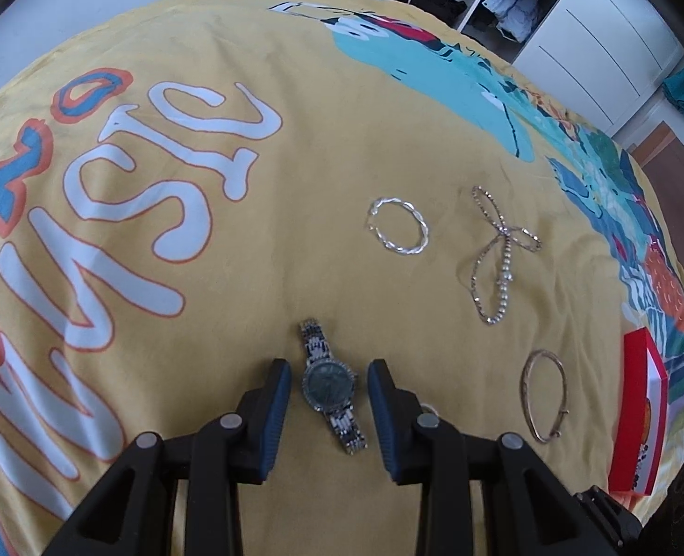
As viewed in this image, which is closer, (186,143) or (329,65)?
(186,143)

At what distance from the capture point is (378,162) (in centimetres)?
18.0

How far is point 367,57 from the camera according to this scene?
0.870 feet

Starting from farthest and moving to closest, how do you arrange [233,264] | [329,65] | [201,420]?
[329,65]
[233,264]
[201,420]

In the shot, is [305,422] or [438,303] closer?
[305,422]

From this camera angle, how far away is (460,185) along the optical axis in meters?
0.20

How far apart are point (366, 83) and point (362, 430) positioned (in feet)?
0.91

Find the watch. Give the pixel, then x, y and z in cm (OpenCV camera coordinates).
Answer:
(331, 389), at (-0.4, 4.5, 11.0)

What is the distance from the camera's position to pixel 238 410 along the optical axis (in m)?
0.08

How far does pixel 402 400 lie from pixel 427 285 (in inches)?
3.06

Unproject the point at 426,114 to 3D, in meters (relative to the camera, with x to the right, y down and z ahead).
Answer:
(0.081, -0.155, 0.232)

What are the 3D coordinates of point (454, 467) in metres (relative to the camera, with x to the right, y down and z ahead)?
(0.029, 0.047, 0.056)

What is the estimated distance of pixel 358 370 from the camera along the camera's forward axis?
11.9 centimetres

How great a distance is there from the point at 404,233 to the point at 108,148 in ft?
0.61

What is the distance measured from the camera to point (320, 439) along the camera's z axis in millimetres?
101

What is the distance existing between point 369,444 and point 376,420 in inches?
0.89

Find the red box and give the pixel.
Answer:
(637, 412)

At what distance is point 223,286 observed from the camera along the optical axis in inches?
4.45

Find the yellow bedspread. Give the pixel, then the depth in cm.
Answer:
(240, 305), 11.3 cm

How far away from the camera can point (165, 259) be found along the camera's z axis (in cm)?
10.7
